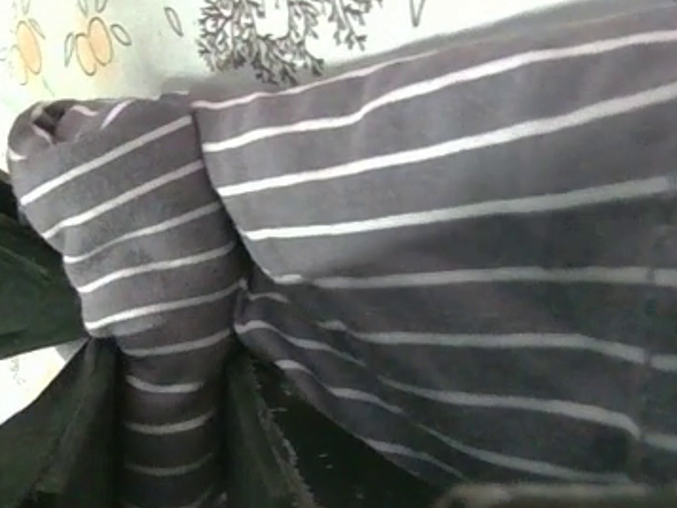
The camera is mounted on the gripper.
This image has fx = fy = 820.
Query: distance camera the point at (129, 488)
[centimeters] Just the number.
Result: 13
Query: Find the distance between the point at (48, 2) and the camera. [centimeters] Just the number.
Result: 17
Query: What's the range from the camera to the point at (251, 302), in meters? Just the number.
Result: 0.13
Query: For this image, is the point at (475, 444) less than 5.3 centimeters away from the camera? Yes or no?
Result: No
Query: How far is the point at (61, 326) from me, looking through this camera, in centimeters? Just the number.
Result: 14
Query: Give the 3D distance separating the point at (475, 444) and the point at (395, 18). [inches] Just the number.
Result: 2
